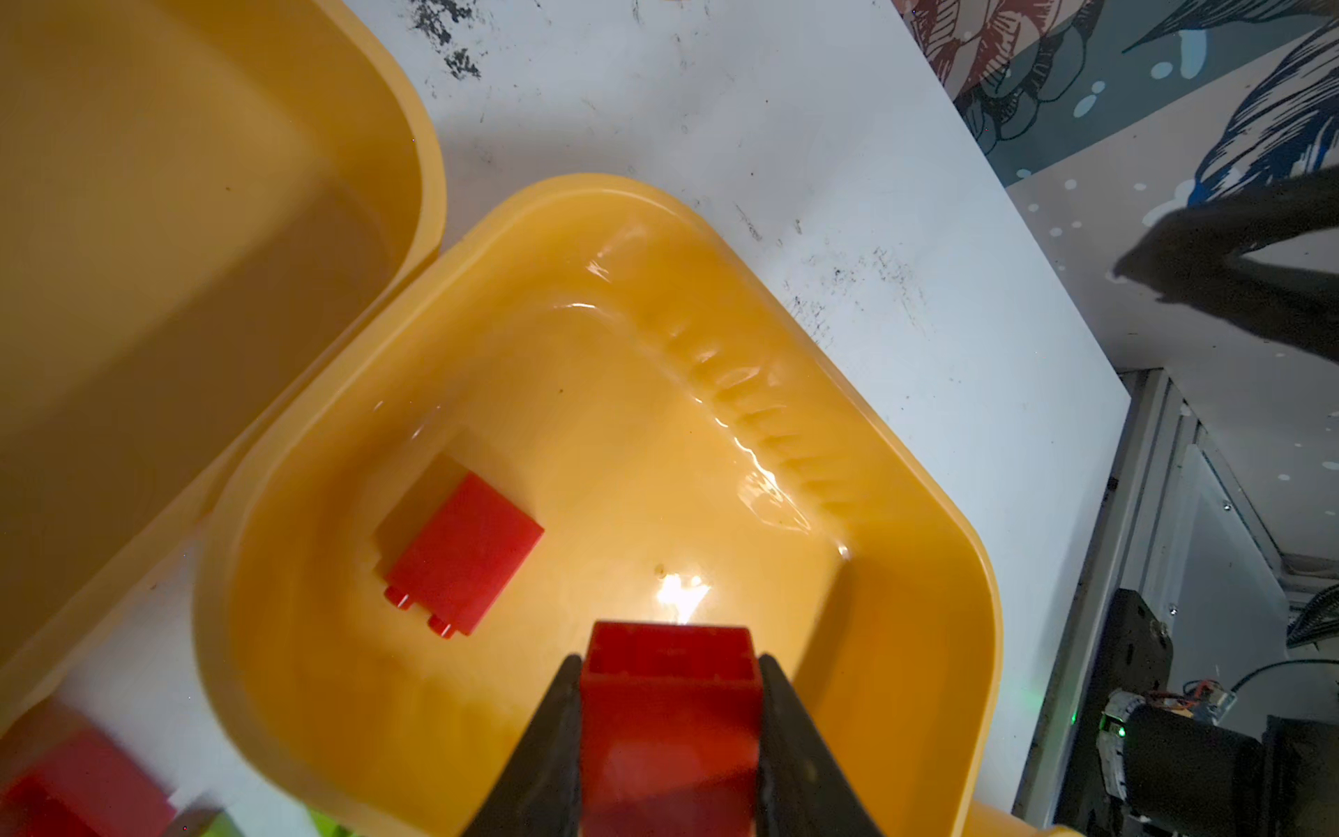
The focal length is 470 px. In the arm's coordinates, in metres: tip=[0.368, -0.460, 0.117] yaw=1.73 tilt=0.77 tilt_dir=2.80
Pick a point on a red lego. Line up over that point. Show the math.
Red lego: pixel (671, 724)
Going straight down, the gripper lands at: (663, 680)
Error right in the picture ≈ -0.005 m
Error up in the picture ≈ -0.002 m
Picture right, in the arm's axes = (cos(yaw), sin(yaw)) = (cos(1.73), sin(1.73)) = (-0.159, 0.987)
Picture up, in the arm's axes = (-sin(yaw), cos(yaw)) = (-0.987, -0.159)
Move = error right * picture right + error up * picture up = -0.005 * (-0.159, 0.987) + (-0.002) * (-0.987, -0.159) = (0.003, -0.005) m
New position = tip + move = (0.368, -0.460) + (0.003, -0.005) = (0.371, -0.465) m
Distance to move = sqrt(0.003^2 + (-0.005)^2) = 0.006 m
Already lined up (within 0.02 m)? 0.006 < 0.02, so yes
